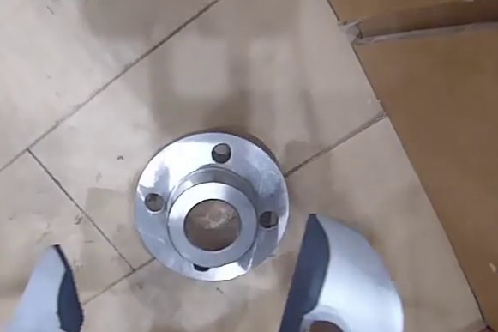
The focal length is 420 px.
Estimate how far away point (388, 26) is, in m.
0.104
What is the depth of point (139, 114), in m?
0.142
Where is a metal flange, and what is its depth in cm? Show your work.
Position in the image: (210, 219)
Opposite edges: (135, 206), (288, 206)
Apparent size = 288 - 135 = 153 px
Physical size ≈ 5.5 cm
Depth = focal length × physical size / apparent size = 420 × 5.5 / 153 = 15.1 cm
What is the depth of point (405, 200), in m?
0.157
